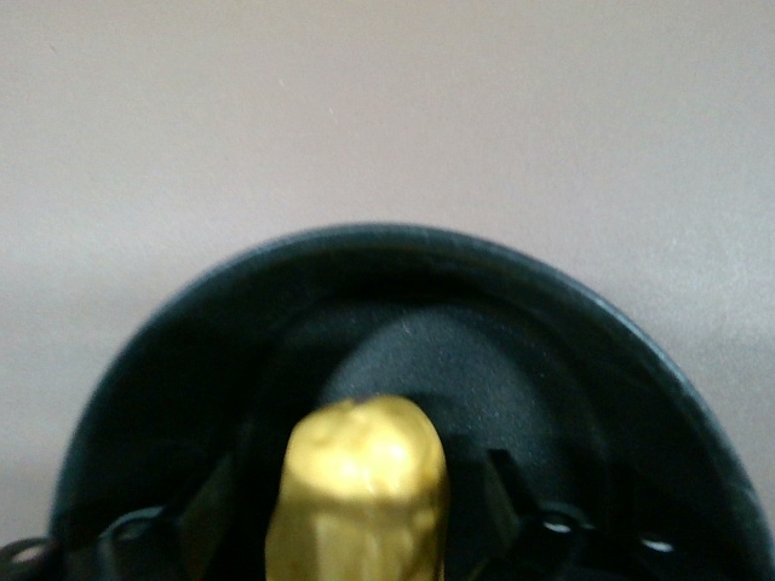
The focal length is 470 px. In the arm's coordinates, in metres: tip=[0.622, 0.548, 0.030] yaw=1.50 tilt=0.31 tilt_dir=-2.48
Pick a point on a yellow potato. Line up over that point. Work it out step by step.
Yellow potato: pixel (359, 485)
Where the gripper would land: (359, 462)
Gap right in the picture ≈ 0.006 m
Gap up in the picture ≈ -0.002 m
Picture right, in the arm's axes = (cos(yaw), sin(yaw)) = (cos(1.50), sin(1.50)) = (0.071, 0.997)
Picture up, in the arm's axes = (-sin(yaw), cos(yaw)) = (-0.997, 0.071)
Move = gap right · picture right + gap up · picture up = 0.006 · (0.071, 0.997) + (-0.002) · (-0.997, 0.071) = (0.002, 0.006) m
Target = tip + move = (0.622, 0.548) + (0.002, 0.006) = (0.624, 0.554) m
Length of the move = √(0.002² + 0.006²) = 0.006 m
Lined up already (within 0.02 m)? 0.006 < 0.02, so yes
